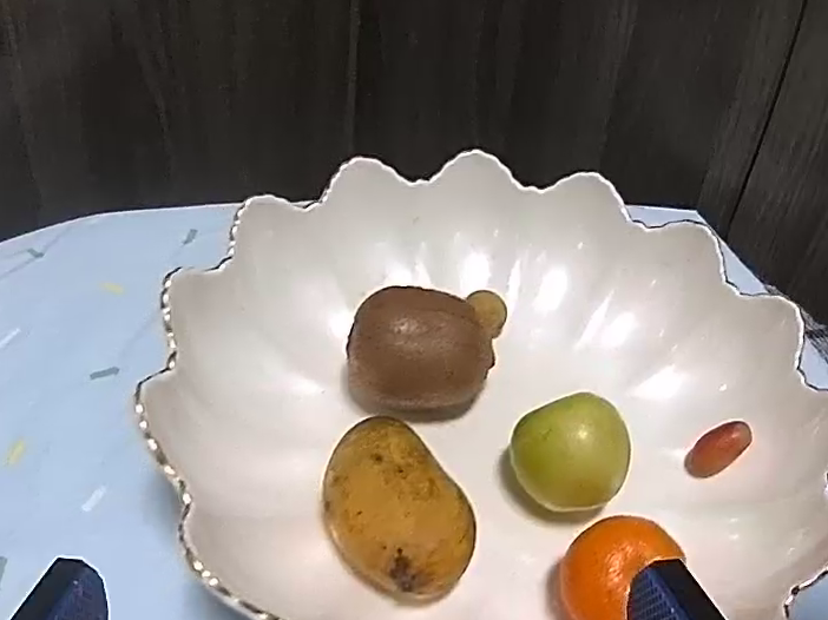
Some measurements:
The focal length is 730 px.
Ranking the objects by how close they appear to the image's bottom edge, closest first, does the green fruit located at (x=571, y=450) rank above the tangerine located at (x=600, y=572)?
no
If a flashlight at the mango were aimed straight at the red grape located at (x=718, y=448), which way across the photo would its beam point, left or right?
right
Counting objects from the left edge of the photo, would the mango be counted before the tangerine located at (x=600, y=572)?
yes
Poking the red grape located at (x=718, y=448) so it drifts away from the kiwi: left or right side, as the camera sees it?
left
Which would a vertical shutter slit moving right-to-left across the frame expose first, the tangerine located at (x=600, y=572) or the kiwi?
the tangerine
